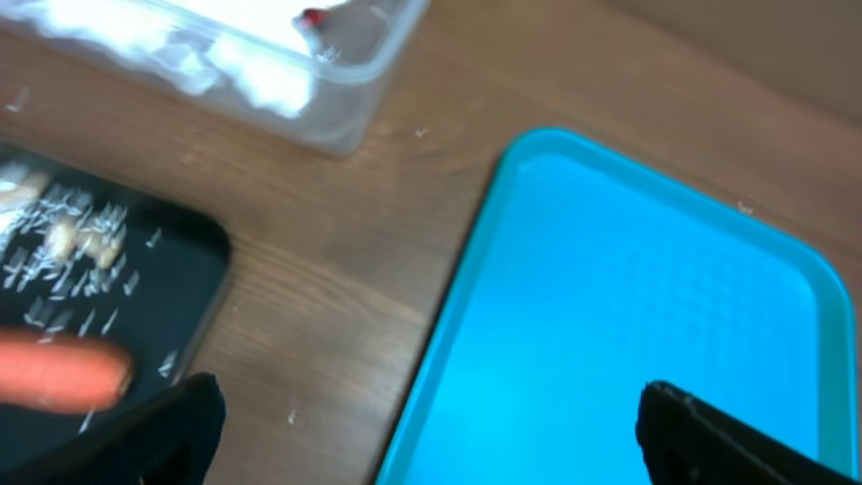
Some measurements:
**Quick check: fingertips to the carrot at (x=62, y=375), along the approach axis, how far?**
87 millimeters along the approach axis.

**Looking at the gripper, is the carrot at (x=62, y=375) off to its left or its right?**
I'd say left.

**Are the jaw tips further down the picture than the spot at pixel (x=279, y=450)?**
No.

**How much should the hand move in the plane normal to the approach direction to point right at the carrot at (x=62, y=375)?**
The in-plane displacement from the gripper axis to the carrot at (x=62, y=375) amounts to 176 millimeters to the left and 75 millimeters down.

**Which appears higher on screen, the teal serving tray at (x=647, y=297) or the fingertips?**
The teal serving tray at (x=647, y=297) is higher in the photo.

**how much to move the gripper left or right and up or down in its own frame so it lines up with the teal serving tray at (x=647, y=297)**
The gripper should go 160 millimeters to the right and 106 millimeters down.

